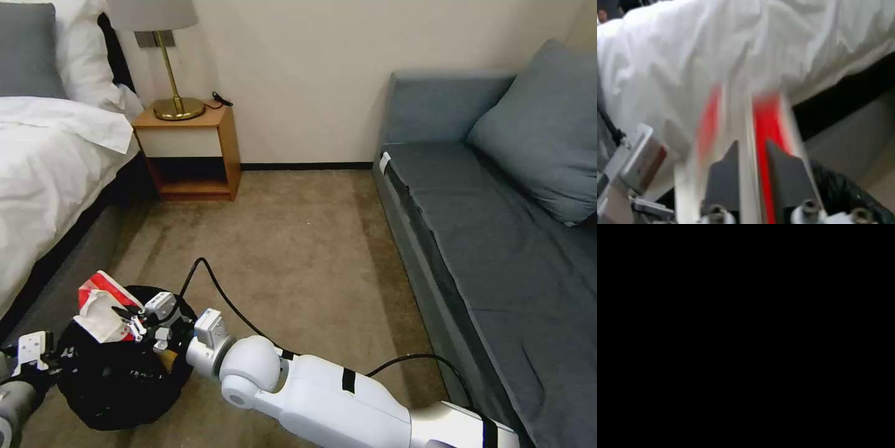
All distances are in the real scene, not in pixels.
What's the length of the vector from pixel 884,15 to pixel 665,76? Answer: They're about 22.6 inches apart.
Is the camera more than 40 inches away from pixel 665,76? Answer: No.
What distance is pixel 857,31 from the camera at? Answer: I'd estimate 25.5 inches.
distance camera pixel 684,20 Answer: 19.6 inches from the camera.
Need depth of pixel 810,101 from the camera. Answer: The depth is 27.0 inches.
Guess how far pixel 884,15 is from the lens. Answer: It's about 26.7 inches away.
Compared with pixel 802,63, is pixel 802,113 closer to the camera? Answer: No.
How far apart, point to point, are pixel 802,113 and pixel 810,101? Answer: They're about 1.3 inches apart.
